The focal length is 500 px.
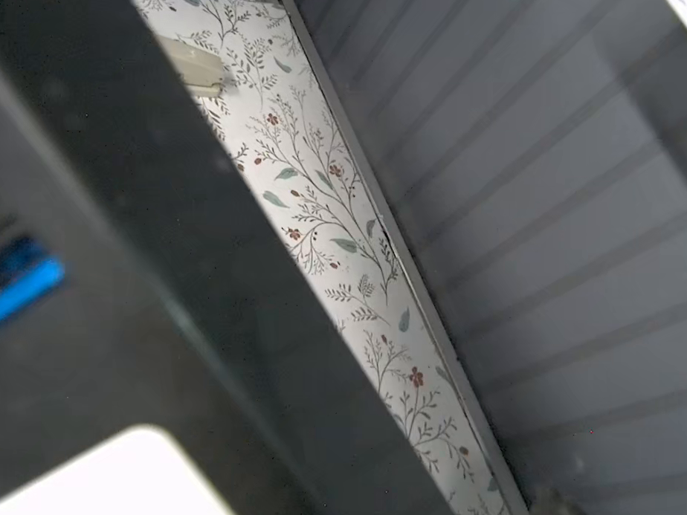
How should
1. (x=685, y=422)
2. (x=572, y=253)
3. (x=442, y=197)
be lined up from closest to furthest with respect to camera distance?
(x=685, y=422) → (x=572, y=253) → (x=442, y=197)

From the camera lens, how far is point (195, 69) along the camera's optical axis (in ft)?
1.694

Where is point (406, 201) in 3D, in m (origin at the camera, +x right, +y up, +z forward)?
(0.076, 0.066, 0.617)

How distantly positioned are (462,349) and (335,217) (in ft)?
0.664

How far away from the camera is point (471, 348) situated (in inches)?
22.39

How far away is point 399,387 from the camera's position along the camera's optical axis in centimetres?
50.2

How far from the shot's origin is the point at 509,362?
53.1 centimetres

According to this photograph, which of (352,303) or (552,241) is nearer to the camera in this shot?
(552,241)

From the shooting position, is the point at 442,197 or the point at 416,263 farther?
the point at 416,263

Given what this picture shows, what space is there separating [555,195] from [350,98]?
0.316 meters

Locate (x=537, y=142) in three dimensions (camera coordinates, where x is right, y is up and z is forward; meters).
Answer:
(0.181, 0.102, 0.470)

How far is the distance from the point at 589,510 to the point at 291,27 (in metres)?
0.623

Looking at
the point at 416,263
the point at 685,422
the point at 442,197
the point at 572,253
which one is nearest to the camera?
the point at 685,422

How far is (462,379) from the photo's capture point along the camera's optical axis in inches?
21.39

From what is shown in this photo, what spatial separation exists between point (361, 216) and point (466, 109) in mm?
158

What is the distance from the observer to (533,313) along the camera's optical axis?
1.642 feet

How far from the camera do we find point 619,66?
0.404 m

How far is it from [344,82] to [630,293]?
1.405ft

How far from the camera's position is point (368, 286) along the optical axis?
537 millimetres

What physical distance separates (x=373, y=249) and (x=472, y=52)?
0.219 meters

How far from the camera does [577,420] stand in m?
0.480

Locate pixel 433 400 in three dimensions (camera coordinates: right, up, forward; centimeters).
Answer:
(9.0, -13.4, 51.4)

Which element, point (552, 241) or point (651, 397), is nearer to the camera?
point (651, 397)
